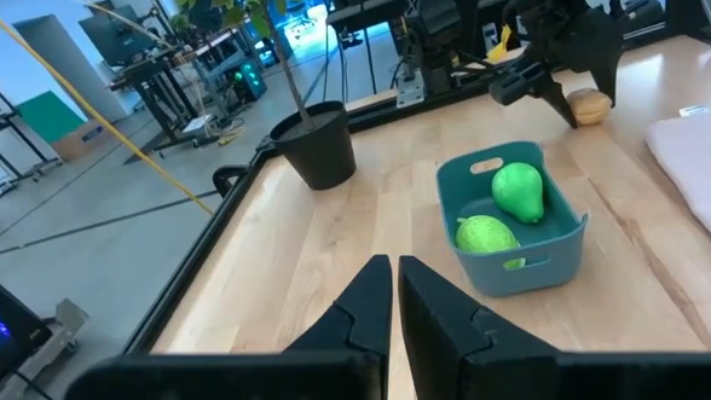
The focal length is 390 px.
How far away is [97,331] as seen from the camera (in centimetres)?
200.7

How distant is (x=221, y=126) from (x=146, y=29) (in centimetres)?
114.9

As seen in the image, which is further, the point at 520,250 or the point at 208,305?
the point at 208,305

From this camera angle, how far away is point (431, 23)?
604mm

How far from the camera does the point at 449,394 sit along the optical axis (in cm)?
6.6

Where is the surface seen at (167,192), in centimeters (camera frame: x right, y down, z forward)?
(-161.0, -6.1, 336.5)

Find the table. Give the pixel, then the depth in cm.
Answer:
(651, 186), 36.2 cm

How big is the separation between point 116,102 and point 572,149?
18.943 feet

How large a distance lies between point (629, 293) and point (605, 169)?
0.167m

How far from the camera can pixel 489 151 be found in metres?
0.405

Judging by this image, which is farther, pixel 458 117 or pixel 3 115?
pixel 3 115

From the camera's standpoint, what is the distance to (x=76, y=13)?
467.0cm

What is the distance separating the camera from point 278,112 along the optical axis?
4070 mm

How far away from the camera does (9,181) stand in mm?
5029

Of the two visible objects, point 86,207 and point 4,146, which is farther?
point 4,146

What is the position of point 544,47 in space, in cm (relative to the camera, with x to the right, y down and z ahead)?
(20.8, -16.7, 42.7)

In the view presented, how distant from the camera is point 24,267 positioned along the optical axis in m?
3.149

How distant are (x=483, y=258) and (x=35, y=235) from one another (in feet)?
15.379
